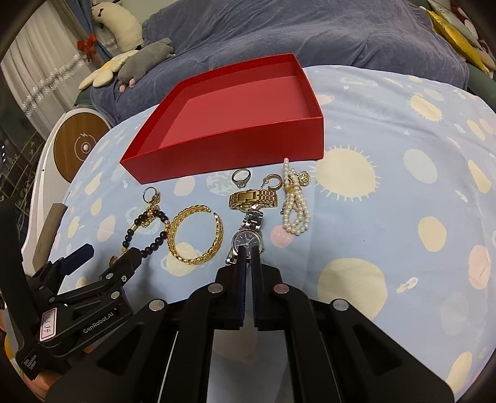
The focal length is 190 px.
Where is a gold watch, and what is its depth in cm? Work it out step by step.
Position in the image: (253, 198)
Opposite edges: (228, 203), (277, 196)
Size in pixels = √((277 − 228)² + (203 − 196)²) = 49 px
True size ≈ 4.5 cm
Distance = focal length × true size / size in pixels = 190 × 4.5 / 49 = 17.4 cm
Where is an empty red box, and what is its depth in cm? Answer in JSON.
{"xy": [229, 149], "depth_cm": 18.0}
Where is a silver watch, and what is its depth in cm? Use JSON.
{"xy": [248, 239], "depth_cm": 14.6}
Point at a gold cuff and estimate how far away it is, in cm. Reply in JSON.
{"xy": [195, 236], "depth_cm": 17.1}
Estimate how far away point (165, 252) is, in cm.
17.1
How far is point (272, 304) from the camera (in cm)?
7.2
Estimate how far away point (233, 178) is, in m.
0.197
